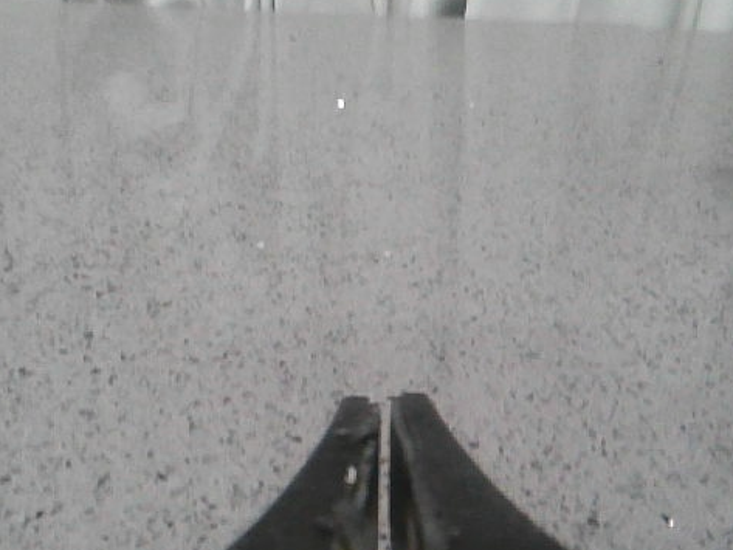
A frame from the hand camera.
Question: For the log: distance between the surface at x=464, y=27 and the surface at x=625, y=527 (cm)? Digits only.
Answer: 47

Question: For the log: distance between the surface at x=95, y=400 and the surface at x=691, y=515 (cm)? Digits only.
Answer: 16

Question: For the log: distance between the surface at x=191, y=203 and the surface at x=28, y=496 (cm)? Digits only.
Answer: 15

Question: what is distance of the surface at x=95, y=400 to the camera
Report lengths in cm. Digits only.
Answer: 21

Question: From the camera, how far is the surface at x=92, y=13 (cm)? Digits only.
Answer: 56

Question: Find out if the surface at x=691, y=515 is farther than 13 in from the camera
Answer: no

